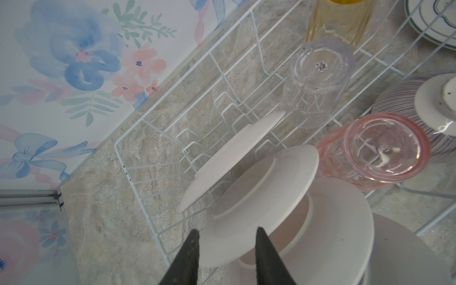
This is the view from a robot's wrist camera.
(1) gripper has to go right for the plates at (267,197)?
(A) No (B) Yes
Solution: (B) Yes
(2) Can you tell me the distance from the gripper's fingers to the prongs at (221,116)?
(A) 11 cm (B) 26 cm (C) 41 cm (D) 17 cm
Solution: (B) 26 cm
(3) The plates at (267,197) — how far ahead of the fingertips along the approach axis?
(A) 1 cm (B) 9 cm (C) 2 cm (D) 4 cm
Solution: (D) 4 cm
